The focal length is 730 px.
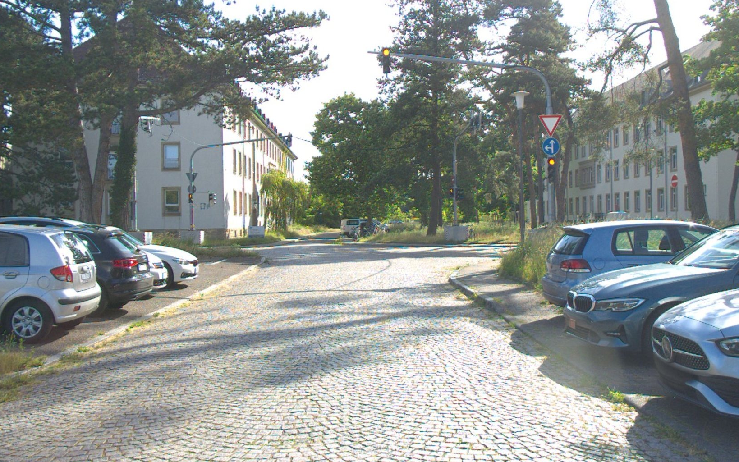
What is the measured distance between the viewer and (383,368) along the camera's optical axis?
7.72 m

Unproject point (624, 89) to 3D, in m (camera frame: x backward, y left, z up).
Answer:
(-30.58, -10.73, 5.71)

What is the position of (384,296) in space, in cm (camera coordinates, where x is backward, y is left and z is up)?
(-1519, -31, -131)

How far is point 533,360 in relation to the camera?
8.56 metres

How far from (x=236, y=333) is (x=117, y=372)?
2543 mm

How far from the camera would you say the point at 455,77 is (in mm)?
48710

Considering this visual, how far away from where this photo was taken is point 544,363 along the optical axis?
8.41 metres

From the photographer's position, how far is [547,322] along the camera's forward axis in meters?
11.4

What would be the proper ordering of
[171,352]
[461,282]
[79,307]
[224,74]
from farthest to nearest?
1. [224,74]
2. [461,282]
3. [79,307]
4. [171,352]

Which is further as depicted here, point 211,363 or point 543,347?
point 543,347

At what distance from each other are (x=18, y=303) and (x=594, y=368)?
738 centimetres

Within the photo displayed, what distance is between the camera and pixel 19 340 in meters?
9.53

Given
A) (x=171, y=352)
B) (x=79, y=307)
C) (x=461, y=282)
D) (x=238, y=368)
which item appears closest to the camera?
(x=238, y=368)

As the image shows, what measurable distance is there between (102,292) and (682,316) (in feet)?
27.2

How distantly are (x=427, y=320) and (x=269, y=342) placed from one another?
2968 millimetres

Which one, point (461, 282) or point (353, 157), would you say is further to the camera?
point (353, 157)

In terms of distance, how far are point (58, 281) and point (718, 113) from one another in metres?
33.8

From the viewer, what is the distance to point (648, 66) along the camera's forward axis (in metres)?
29.6

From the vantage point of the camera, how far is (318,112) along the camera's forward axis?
223 feet

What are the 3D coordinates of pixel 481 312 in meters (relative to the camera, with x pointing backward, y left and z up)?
(-12.91, -1.99, -1.37)

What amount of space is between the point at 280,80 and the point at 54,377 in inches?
967

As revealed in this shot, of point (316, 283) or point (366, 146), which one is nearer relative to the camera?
point (316, 283)

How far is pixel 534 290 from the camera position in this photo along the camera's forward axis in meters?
15.0
